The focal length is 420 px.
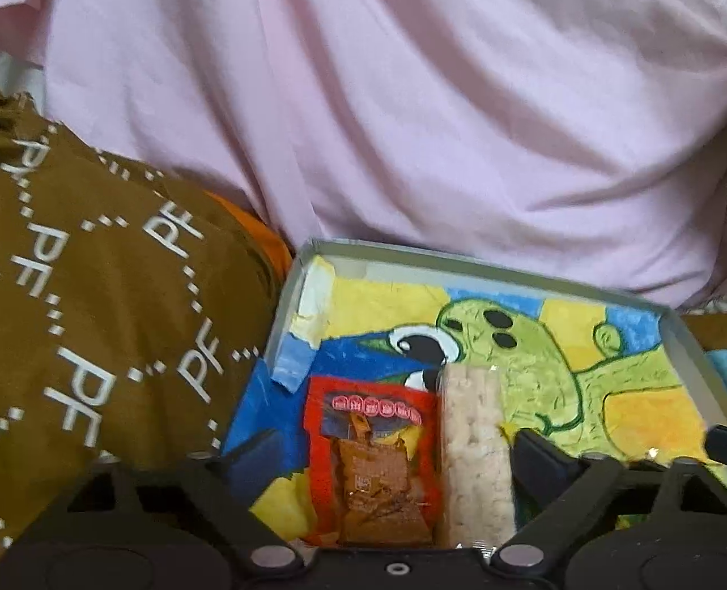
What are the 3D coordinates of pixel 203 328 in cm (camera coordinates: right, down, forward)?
(-7.6, 1.5, 19.0)

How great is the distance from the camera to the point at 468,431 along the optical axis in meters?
0.21

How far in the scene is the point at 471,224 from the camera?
33.3 cm

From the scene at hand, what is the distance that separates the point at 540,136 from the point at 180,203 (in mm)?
294

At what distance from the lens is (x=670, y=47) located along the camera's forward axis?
31.7cm

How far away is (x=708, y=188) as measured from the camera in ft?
1.25

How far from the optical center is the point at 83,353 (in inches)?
5.49

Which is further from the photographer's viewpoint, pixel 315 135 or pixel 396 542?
pixel 315 135

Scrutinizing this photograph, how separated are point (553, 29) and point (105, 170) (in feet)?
1.26

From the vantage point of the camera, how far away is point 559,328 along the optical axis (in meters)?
0.33

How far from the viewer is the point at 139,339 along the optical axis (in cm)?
15.5

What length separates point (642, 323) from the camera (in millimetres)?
343

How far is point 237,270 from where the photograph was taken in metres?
0.23

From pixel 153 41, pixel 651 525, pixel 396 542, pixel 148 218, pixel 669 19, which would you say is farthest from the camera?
pixel 669 19

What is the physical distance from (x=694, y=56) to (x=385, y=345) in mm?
483

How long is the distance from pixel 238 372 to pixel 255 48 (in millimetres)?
232

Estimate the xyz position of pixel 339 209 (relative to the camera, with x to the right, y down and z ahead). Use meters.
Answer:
(-0.020, -0.069, 0.337)

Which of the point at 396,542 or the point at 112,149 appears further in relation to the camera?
the point at 112,149

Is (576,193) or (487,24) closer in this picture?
(487,24)

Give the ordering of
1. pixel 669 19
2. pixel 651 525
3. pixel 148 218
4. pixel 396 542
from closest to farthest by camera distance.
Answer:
pixel 651 525 < pixel 396 542 < pixel 148 218 < pixel 669 19

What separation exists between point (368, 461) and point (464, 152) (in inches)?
10.11

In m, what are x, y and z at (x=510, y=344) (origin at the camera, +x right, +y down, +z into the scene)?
(0.112, 0.037, 0.311)

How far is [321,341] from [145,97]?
0.25 m
